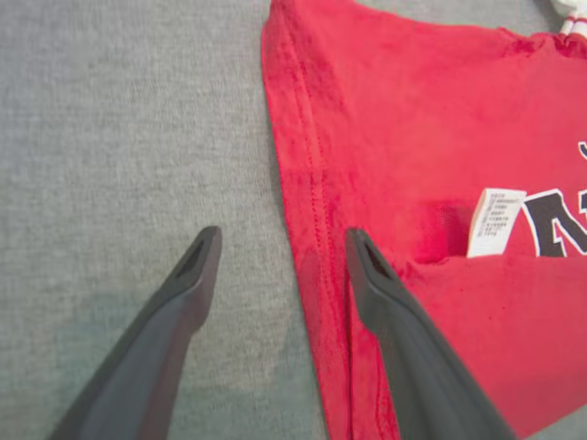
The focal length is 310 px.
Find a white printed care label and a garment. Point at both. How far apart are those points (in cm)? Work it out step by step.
White printed care label: at (499, 202), depth ≈ 13.4 cm
Garment: at (426, 112), depth ≈ 17.2 cm
Difference across the image ≈ 5.4 cm
Depth difference = 17.2 - 13.4 = 3.8 cm
Straight-line distance = √(difference across the image² + depth difference²) = √(5.4² + 3.8²) = 6.6 cm
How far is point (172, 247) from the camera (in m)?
0.115
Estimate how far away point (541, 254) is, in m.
0.173
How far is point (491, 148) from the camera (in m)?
0.181
